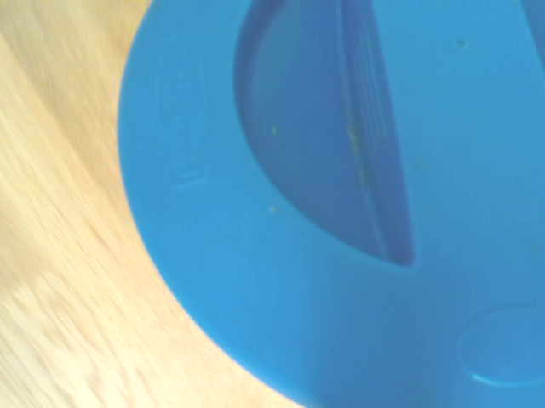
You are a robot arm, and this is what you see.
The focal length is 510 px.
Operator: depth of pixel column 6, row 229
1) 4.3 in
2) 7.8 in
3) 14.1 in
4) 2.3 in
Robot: 3) 14.1 in
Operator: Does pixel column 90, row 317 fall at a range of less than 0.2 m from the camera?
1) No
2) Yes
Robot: 1) No
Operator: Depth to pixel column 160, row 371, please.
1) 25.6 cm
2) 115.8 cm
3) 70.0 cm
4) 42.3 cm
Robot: 4) 42.3 cm
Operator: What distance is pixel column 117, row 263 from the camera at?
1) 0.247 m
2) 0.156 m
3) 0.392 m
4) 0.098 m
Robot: 3) 0.392 m
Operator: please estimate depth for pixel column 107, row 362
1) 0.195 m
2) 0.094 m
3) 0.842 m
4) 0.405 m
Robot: 4) 0.405 m
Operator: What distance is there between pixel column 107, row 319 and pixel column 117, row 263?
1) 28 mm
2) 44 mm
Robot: 2) 44 mm
